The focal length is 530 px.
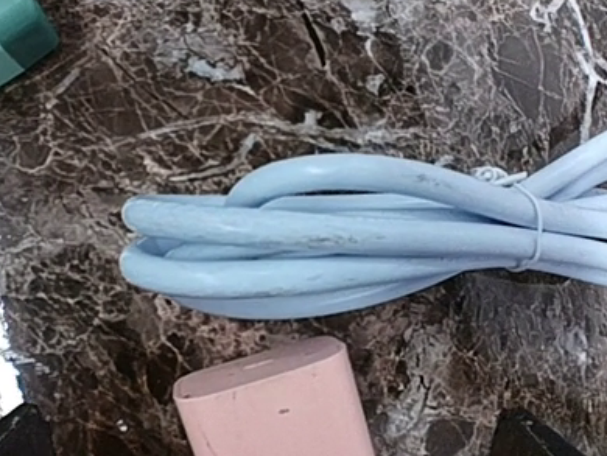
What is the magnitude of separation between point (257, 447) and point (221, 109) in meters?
0.088

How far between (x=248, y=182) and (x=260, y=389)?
1.79 inches

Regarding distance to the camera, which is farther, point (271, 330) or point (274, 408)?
point (271, 330)

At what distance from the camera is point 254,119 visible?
0.144m

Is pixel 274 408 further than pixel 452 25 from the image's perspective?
No

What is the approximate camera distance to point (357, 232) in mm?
98

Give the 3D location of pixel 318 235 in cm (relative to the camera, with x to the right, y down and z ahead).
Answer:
(0.3, 0.1, 9.6)

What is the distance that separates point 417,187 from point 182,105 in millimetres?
72

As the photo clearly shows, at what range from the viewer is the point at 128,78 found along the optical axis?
137mm

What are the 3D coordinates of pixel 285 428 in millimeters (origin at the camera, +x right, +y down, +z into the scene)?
(-4, 45, 115)

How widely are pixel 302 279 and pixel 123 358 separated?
6.5cm

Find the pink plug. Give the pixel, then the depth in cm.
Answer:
(277, 439), 11.4 cm

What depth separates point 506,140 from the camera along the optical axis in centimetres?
16.1

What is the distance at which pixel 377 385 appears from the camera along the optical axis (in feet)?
0.487

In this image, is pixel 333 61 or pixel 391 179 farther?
pixel 333 61

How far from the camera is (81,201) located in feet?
0.438

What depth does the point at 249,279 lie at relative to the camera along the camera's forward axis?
97mm

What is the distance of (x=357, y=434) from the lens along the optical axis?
12.0 cm
